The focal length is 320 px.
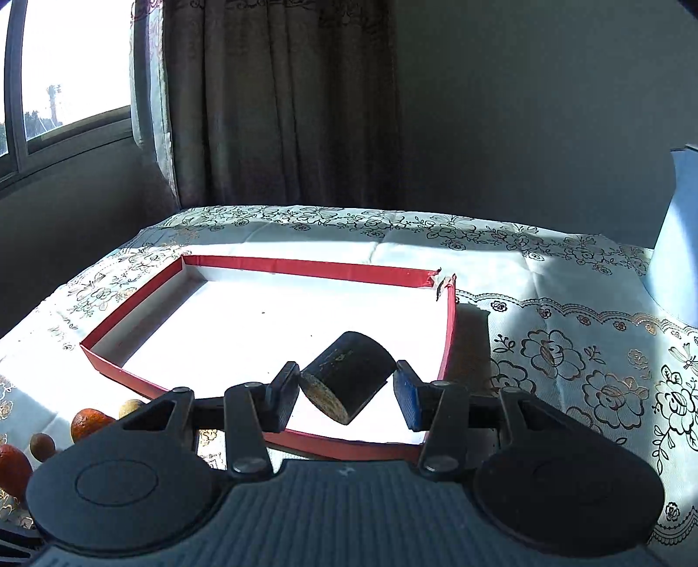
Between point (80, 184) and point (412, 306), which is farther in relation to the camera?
point (80, 184)

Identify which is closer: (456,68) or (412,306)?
(412,306)

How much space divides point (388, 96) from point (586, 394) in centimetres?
120.8

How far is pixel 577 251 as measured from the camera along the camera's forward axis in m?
0.420

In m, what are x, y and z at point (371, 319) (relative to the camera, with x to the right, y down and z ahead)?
(0.025, 0.028, 0.305)

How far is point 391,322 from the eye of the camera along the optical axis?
30.0 centimetres

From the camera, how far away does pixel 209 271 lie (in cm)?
38.1

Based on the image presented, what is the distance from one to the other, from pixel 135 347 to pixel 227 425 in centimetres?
28.4

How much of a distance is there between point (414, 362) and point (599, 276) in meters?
0.329

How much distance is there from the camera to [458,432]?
0.219 ft

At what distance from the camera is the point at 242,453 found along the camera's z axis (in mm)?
61

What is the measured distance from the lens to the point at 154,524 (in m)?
0.035

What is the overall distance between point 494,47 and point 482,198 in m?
0.586

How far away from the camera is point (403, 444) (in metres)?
0.161

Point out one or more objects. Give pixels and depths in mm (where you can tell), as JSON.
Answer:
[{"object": "red box", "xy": [449, 332], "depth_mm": 242}, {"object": "pale blue jug", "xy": [681, 244]}]

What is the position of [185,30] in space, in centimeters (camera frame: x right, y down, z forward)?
(-36.7, -59.9, 50.5)

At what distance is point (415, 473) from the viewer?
0.182 ft

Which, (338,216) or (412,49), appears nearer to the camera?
(338,216)
